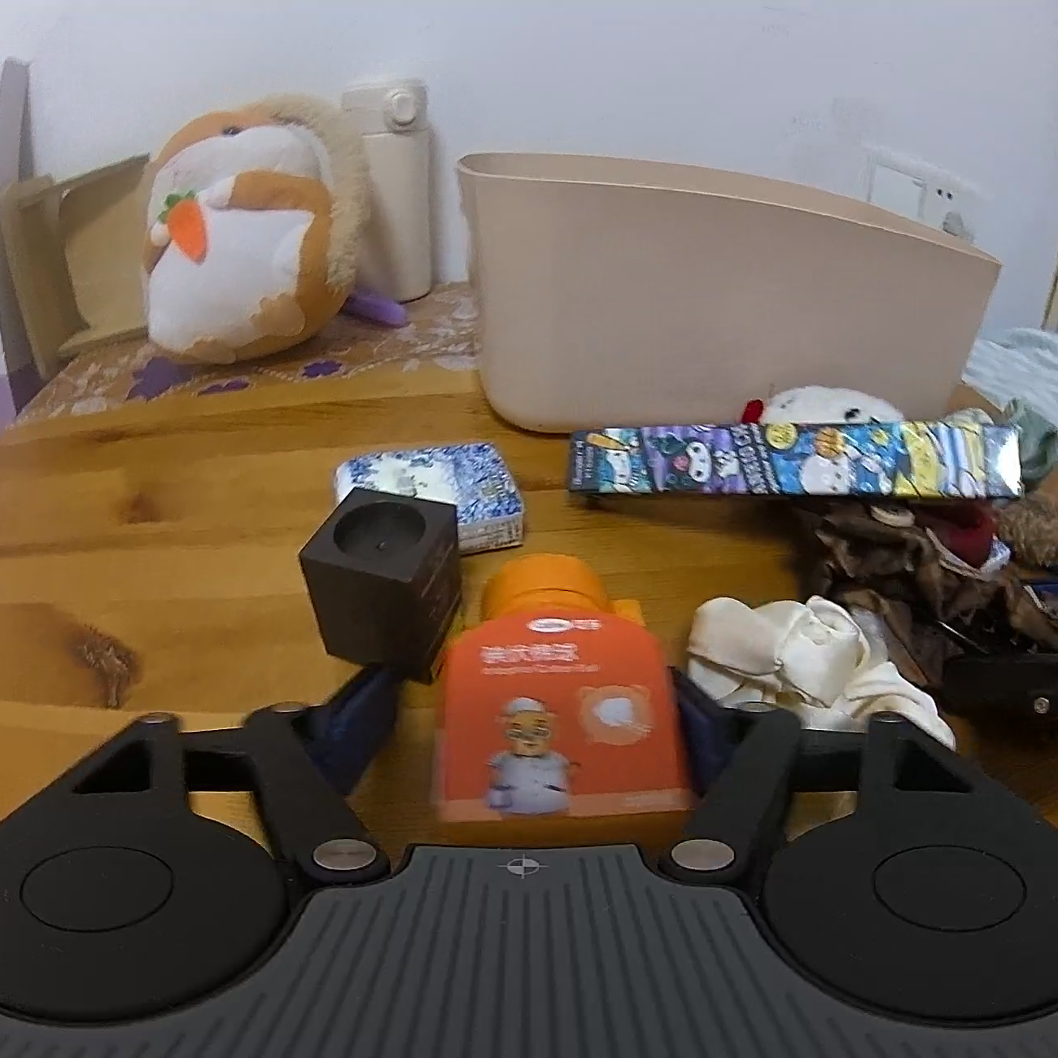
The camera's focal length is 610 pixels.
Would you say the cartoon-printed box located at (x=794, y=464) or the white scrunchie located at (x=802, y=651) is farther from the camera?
the cartoon-printed box
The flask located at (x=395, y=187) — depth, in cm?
38.1 centimeters
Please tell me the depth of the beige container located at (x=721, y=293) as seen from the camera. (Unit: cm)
22.5 centimeters
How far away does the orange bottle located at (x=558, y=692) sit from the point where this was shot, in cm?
11.7 centimeters
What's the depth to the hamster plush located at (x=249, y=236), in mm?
283 millimeters
